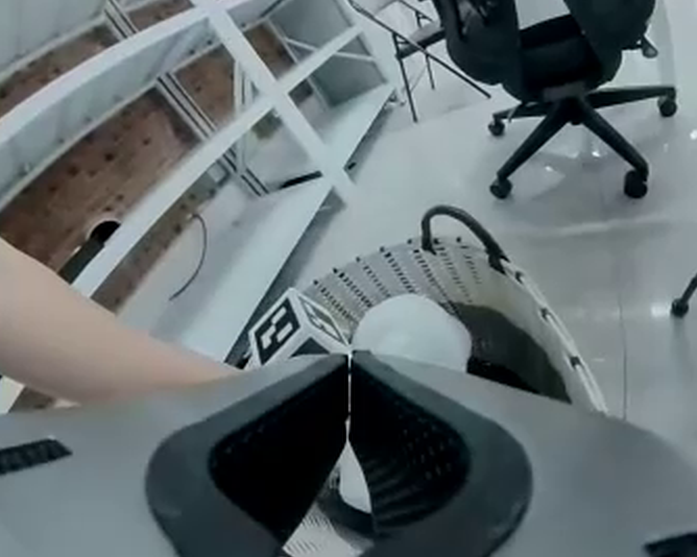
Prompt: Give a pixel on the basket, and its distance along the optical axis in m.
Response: (401, 272), 0.44 metres

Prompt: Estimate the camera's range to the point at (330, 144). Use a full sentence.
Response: The camera's distance to the point at (330, 144) comes out to 1.51 metres.

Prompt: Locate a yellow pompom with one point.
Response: I don't see any yellow pompom in this image.

